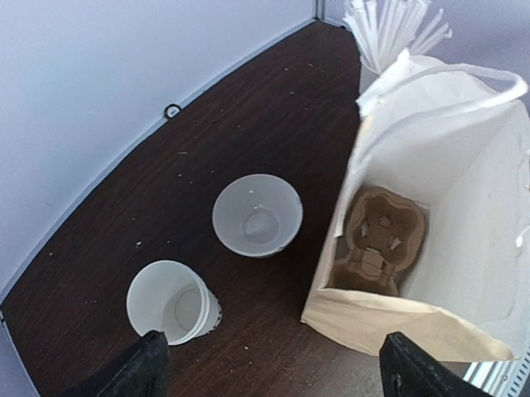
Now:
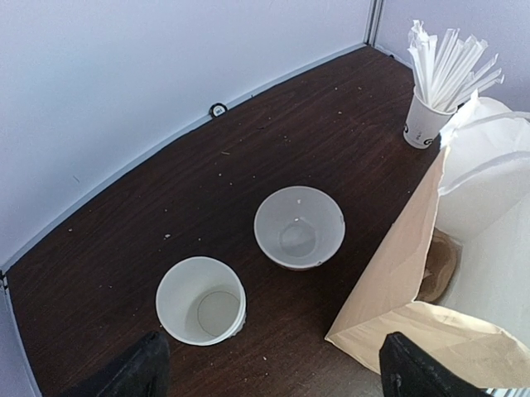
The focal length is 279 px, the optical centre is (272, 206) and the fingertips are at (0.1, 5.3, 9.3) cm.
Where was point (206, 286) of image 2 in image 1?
[176, 287]
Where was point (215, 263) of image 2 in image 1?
[176, 265]
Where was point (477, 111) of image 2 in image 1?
[411, 71]
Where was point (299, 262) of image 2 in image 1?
[263, 249]
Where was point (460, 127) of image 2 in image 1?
[386, 92]
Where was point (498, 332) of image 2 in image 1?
[433, 311]
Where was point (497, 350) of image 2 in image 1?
[444, 327]
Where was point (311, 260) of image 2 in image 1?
[274, 246]
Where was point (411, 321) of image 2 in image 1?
[346, 306]
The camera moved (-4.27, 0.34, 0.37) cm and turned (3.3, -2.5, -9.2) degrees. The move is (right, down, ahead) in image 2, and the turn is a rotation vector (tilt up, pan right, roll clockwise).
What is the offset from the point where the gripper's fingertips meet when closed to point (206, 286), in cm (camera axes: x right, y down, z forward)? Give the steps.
Same point in image 1: (176, 287)
Lens distortion: too large to triangulate
Estimated depth ~ 32.6 cm
Right of the camera ~ -8.1 cm
Down from the camera ~ 9.8 cm
Offset = (right, down, depth) - fingertips = (-8.1, 9.8, 32.6) - (0.1, 5.3, 9.3) = (-8.2, 4.5, 23.3) cm
Between the fingers? no
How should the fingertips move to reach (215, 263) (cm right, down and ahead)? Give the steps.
Same point in image 1: (176, 265)
Lens distortion: too large to triangulate
Estimated depth ~ 27.3 cm
Right of the camera ~ -5.7 cm
Down from the camera ~ 5.7 cm
Offset = (right, down, depth) - fingertips = (-5.7, 5.7, 27.3) - (0.1, 5.3, 9.3) = (-5.8, 0.4, 18.0) cm
Between the fingers? no
